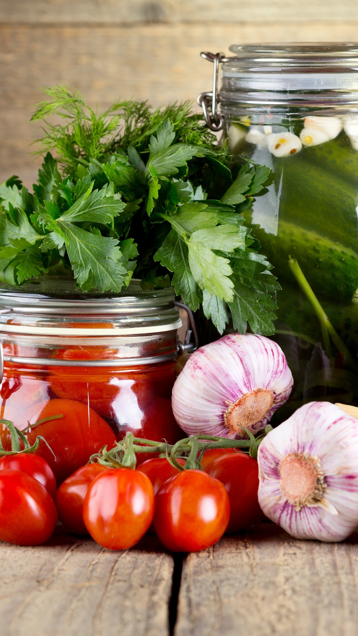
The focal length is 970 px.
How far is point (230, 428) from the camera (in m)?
0.460
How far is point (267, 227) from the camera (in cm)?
48.0
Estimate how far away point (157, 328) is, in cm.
47.2
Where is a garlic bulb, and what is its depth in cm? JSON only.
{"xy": [231, 386], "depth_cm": 45.2}
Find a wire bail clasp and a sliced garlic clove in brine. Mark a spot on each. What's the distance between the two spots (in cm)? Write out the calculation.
Wire bail clasp: at (212, 96), depth ≈ 51.7 cm
Sliced garlic clove in brine: at (325, 125), depth ≈ 47.2 cm
Offset in the image plane ≈ 5.9 cm
Depth offset = 51.7 - 47.2 = 4.5 cm
Distance = sqrt(offset in the image plane^2 + depth offset^2) = sqrt(5.9^2 + 4.5^2) = 7.4 cm
